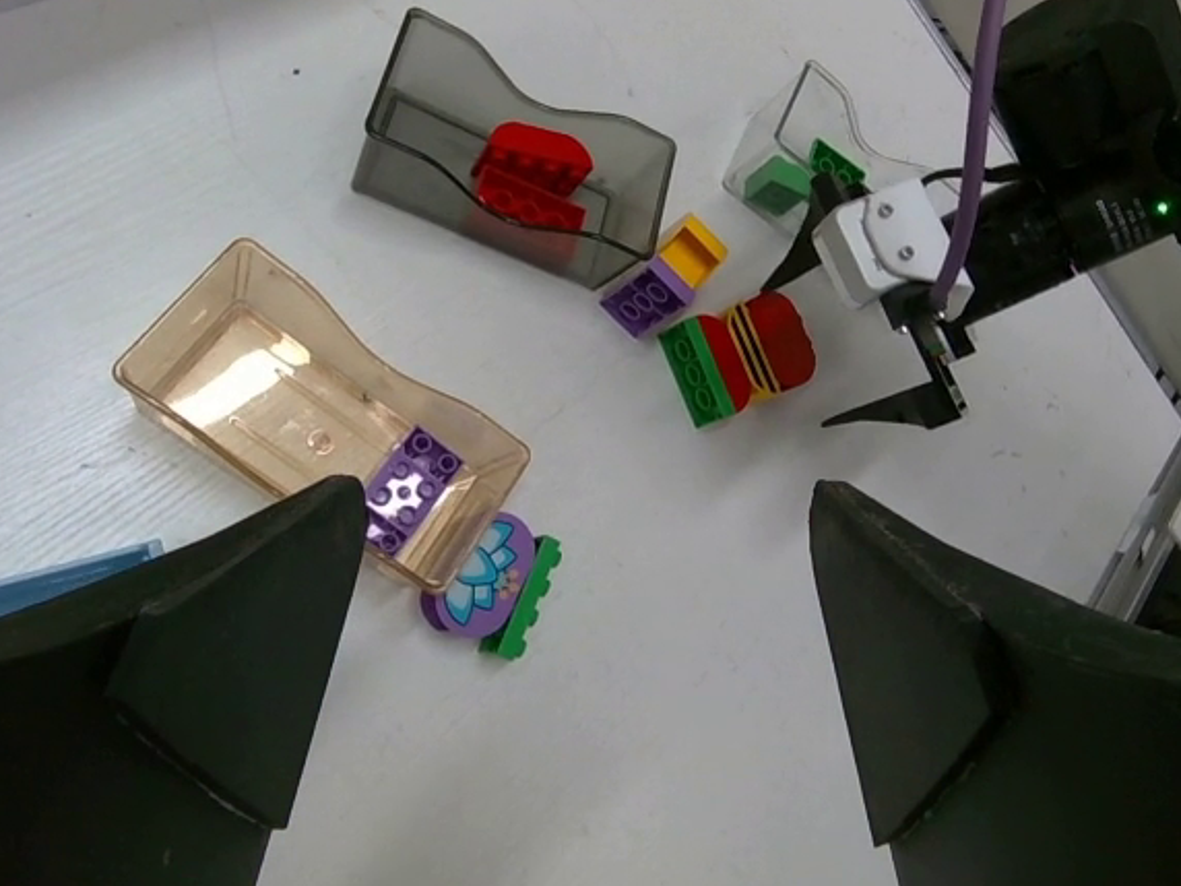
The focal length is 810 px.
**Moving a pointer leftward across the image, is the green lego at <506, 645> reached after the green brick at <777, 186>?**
Yes.

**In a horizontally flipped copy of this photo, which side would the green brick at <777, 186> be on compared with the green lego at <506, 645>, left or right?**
Left.

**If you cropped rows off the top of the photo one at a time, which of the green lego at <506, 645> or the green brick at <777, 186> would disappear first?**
The green brick.

